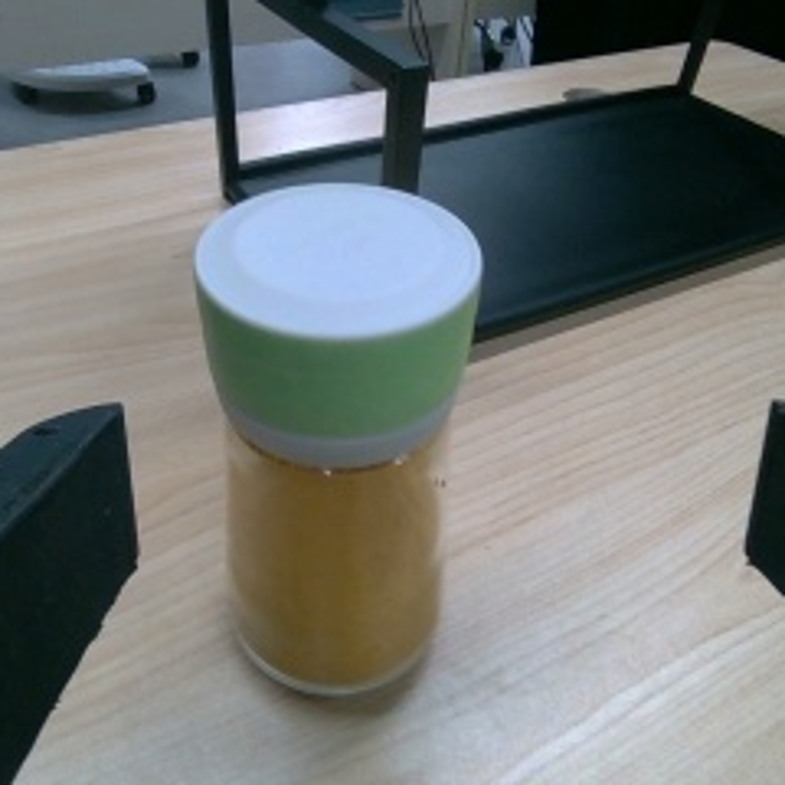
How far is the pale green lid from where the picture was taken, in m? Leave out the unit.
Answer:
0.154
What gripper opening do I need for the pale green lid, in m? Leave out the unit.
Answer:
0.057
